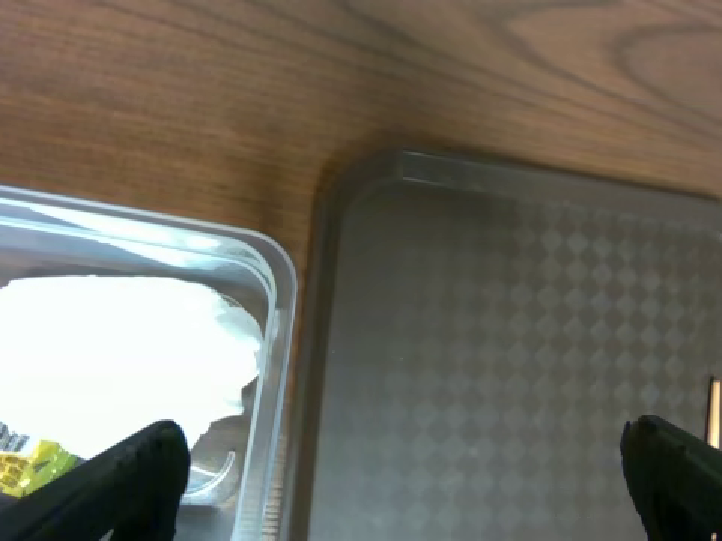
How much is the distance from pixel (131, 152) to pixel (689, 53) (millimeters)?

369 mm

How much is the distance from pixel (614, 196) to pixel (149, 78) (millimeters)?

279 mm

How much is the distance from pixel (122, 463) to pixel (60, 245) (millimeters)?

206 mm

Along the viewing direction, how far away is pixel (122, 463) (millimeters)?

78 mm

